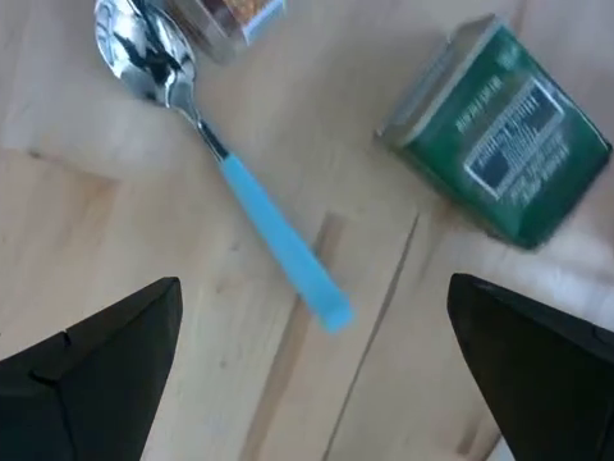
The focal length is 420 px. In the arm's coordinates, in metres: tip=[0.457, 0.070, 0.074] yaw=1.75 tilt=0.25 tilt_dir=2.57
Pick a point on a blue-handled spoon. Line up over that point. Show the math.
Blue-handled spoon: pixel (250, 210)
Where the gripper would land: (284, 245)
Error right in the image ≈ -0.014 m
Error up in the image ≈ 0.015 m
Image right, in the arm's axes = (cos(yaw), sin(yaw)) = (cos(1.75), sin(1.75)) = (-0.178, 0.984)
Image up, in the arm's axes = (-sin(yaw), cos(yaw)) = (-0.984, -0.178)
Move = error right × image right + error up × image up = -0.014 × (-0.178, 0.984) + 0.015 × (-0.984, -0.178) = (-0.012, -0.016) m
Goal = tip + move = (0.457, 0.070) + (-0.012, -0.016) = (0.445, 0.054) m
Length of the move = √((-0.012)² + (-0.016)²) = 0.02000 m
Lined up already (within 0.02 m)? 0.02000 ≥ 0.02, so no
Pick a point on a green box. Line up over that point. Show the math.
Green box: pixel (498, 128)
Where the gripper would land: (284, 245)
Error right in the image ≈ 0.080 m
Error up in the image ≈ 0.048 m
Image right, in the arm's axes = (cos(yaw), sin(yaw)) = (cos(1.75), sin(1.75)) = (-0.178, 0.984)
Image up, in the arm's axes = (-sin(yaw), cos(yaw)) = (-0.984, -0.178)
Move = error right × image right + error up × image up = 0.080 × (-0.178, 0.984) + 0.048 × (-0.984, -0.178) = (-0.061, 0.070) m
Goal = tip + move = (0.457, 0.070) + (-0.061, 0.070) = (0.396, 0.140) m
Length of the move = √((-0.061)² + 0.070²) = 0.093 m
Lined up already (within 0.02 m)? 0.093 ≥ 0.02, so no
